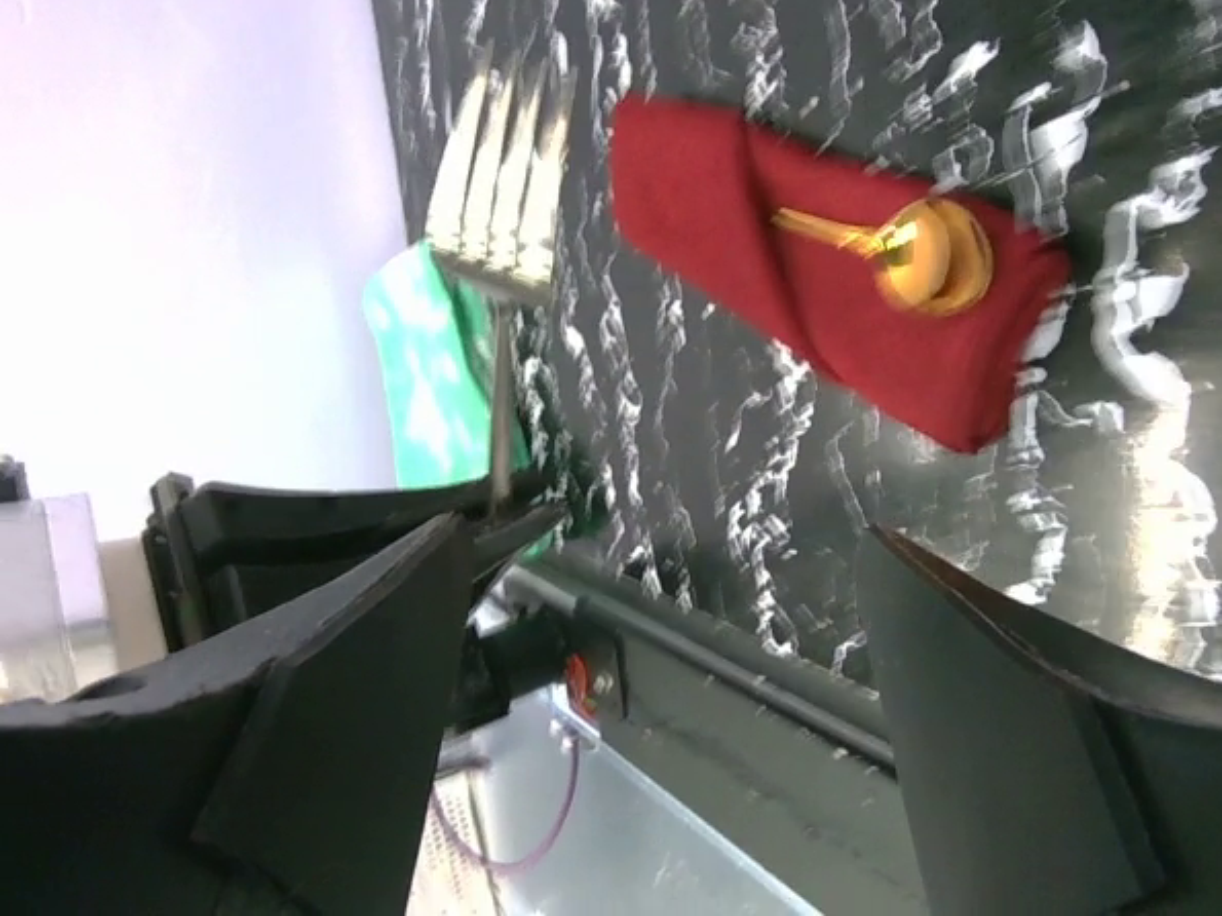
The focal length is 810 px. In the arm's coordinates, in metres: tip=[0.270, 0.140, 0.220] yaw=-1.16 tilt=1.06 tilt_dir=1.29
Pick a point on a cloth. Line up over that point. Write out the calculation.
Cloth: pixel (701, 177)
Spot straight below the gripper: (1164, 383)
Offset right in the image ≈ -0.215 m
Offset up in the image ≈ 0.070 m
Image right, in the arm's axes = (cos(yaw), sin(yaw)) = (cos(-1.16), sin(-1.16)) = (0.399, -0.917)
Image up, in the arm's axes = (-sin(yaw), cos(yaw)) = (0.917, 0.399)
Move = offset right · image right + offset up · image up = -0.215 · (0.399, -0.917) + 0.070 · (0.917, 0.399) = (-0.022, 0.225) m
Target = tip + move = (0.270, 0.140) + (-0.022, 0.225) = (0.248, 0.365) m
Distance to move = √((-0.022)² + 0.225²) = 0.226 m
Lined up before moving (within 0.02 m)? 0.226 ≥ 0.02, so no
